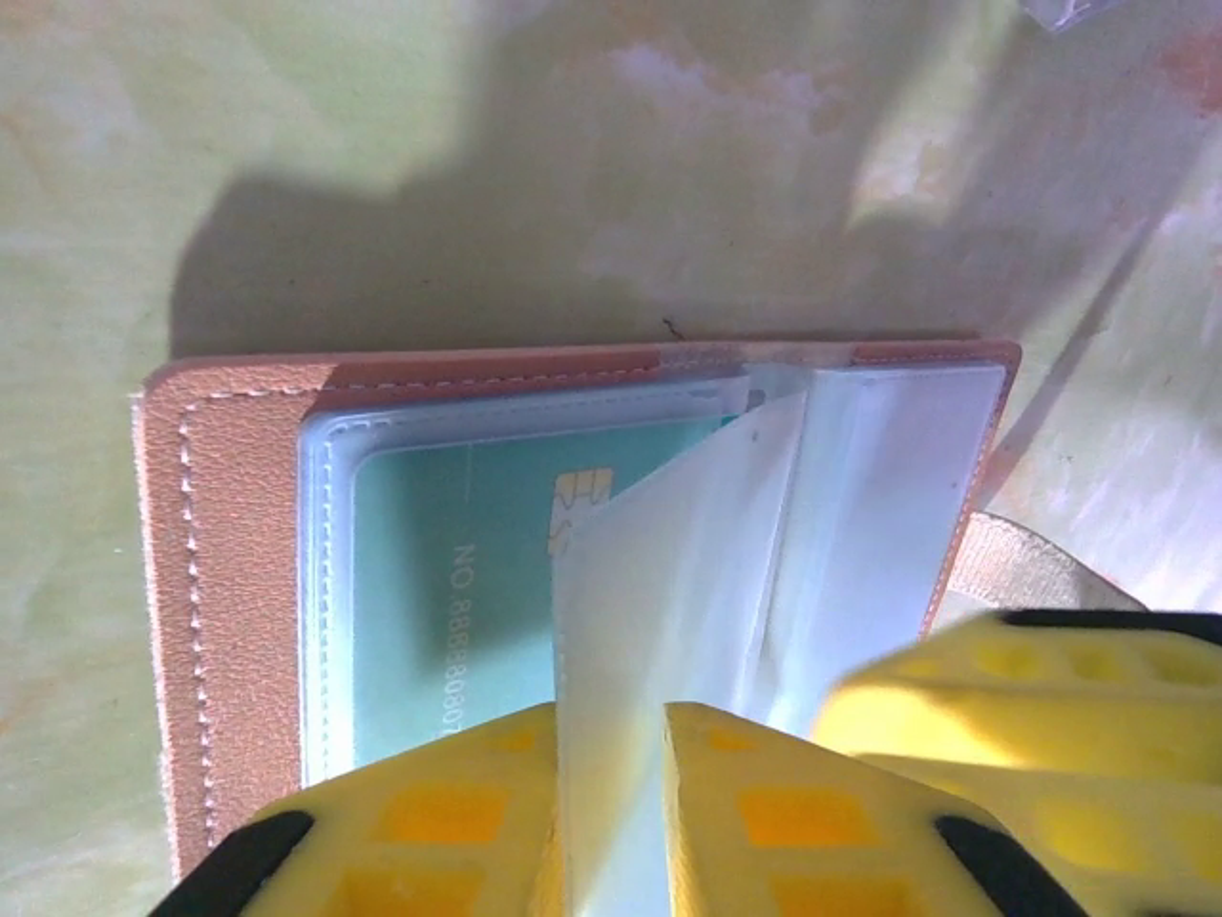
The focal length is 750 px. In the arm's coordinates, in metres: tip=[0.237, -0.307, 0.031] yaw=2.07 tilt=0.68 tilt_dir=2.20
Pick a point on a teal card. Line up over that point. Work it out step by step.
Teal card: at (480, 554)
Going straight down, the gripper lands at: (619, 692)
Error right in the image ≈ -0.012 m
Error up in the image ≈ 0.019 m
Image right, in the arm's axes = (cos(yaw), sin(yaw)) = (cos(2.07), sin(2.07)) = (-0.479, 0.878)
Image up, in the arm's axes = (-sin(yaw), cos(yaw)) = (-0.878, -0.479)
Move = error right × image right + error up × image up = -0.012 × (-0.479, 0.878) + 0.019 × (-0.878, -0.479) = (-0.011, -0.020) m
New position = tip + move = (0.237, -0.307) + (-0.011, -0.020) = (0.226, -0.327) m
Length of the move = √((-0.011)² + (-0.020)²) = 0.023 m
Lined up before moving (within 0.02 m)? 0.023 ≥ 0.02, so no
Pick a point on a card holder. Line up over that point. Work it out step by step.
Card holder: at (212, 554)
Going straight down, the gripper lands at: (619, 692)
Error right in the image ≈ -0.039 m
Error up in the image ≈ 0.027 m
Image right, in the arm's axes = (cos(yaw), sin(yaw)) = (cos(2.07), sin(2.07)) = (-0.479, 0.878)
Image up, in the arm's axes = (-sin(yaw), cos(yaw)) = (-0.878, -0.479)
Move = error right × image right + error up × image up = -0.039 × (-0.479, 0.878) + 0.027 × (-0.878, -0.479) = (-0.005, -0.047) m
New position = tip + move = (0.237, -0.307) + (-0.005, -0.047) = (0.232, -0.354) m
Length of the move = √((-0.005)² + (-0.047)²) = 0.047 m
Lined up before moving (within 0.02 m)? 0.047 ≥ 0.02, so no
